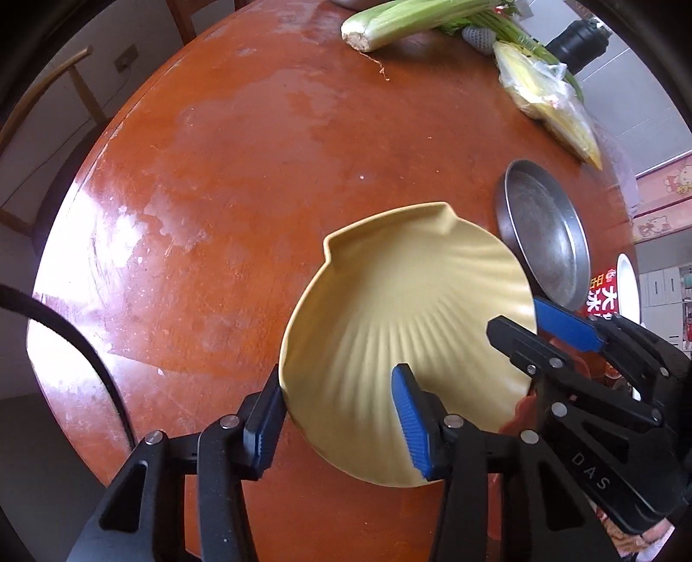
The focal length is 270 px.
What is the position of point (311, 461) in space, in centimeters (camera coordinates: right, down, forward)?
(-1.8, 8.7, 12.5)

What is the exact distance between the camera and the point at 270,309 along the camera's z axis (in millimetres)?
131

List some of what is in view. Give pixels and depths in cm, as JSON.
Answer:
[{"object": "pale yellow shell-shaped ribbed plate", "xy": [406, 320], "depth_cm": 14.3}]

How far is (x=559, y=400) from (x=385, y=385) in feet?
0.286

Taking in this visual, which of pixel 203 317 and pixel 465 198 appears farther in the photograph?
pixel 465 198

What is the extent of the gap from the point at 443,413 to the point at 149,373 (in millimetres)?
142

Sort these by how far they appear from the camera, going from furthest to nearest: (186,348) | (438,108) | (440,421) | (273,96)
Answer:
(438,108) → (273,96) → (186,348) → (440,421)

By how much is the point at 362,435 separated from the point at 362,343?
0.048 meters

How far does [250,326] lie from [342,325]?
0.153 feet

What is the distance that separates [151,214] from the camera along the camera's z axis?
0.394 feet

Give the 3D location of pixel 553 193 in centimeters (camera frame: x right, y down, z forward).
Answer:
(21.2, -10.9, 18.8)

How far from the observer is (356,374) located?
0.430 ft

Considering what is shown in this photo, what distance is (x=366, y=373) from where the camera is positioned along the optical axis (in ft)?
0.435

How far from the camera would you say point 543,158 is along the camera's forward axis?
0.698 ft

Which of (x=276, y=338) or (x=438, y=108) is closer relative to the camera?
(x=276, y=338)

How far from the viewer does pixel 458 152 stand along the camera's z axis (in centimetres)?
17.4

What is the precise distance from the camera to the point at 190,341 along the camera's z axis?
0.119 meters

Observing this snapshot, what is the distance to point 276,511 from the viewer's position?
116mm
